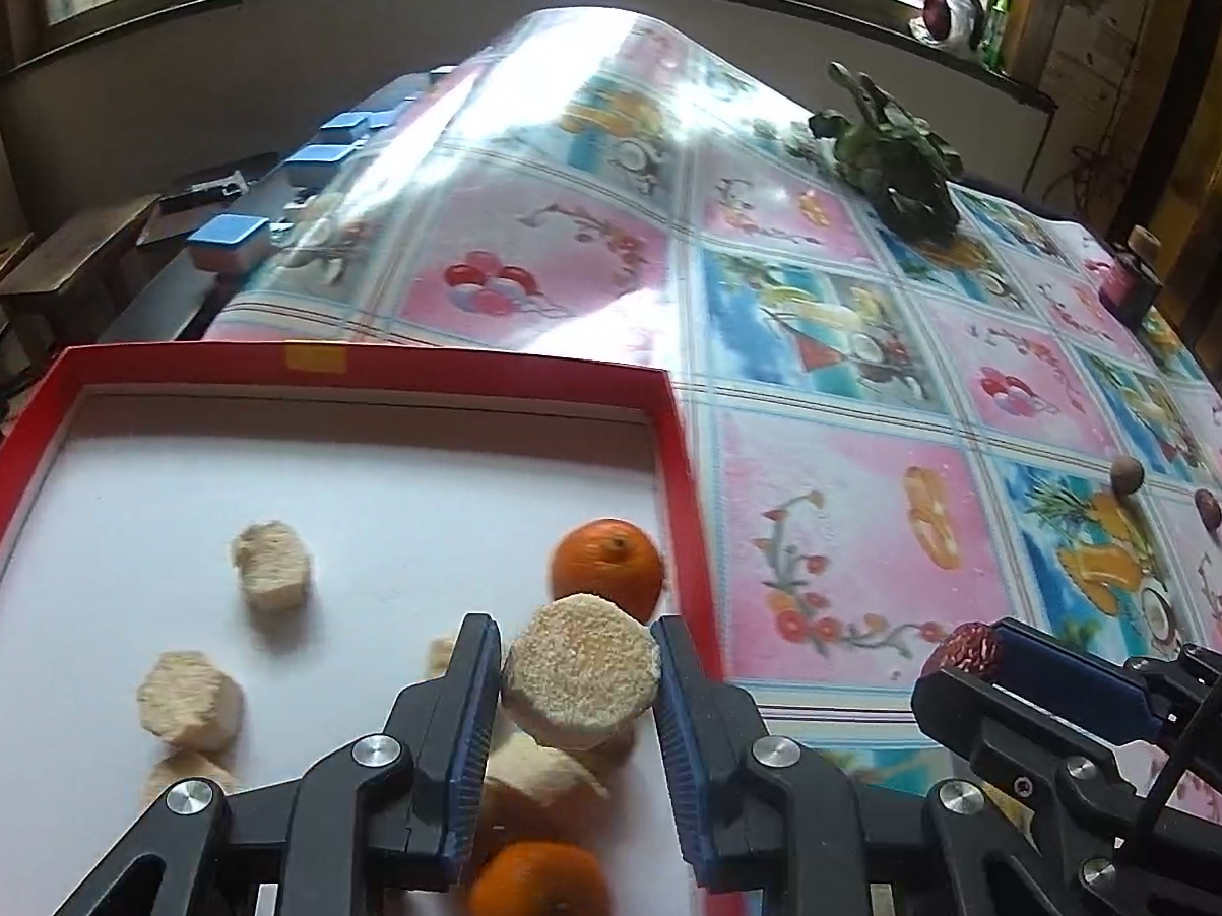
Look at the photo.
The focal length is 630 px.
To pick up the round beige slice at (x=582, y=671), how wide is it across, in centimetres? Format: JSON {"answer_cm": 2.6}
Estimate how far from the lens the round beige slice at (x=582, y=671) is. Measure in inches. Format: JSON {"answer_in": 4.2}
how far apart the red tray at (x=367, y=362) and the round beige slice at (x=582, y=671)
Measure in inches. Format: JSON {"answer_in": 6.5}
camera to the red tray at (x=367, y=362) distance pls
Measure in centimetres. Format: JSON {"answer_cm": 22.6}
